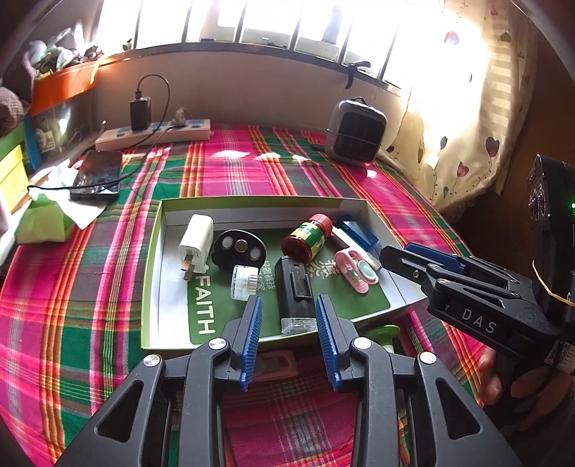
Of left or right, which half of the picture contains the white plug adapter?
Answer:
left
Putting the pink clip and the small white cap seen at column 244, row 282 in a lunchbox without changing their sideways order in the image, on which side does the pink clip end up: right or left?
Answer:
right
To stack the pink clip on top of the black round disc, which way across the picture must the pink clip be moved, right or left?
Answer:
left
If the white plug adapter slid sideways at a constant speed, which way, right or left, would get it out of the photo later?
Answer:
right
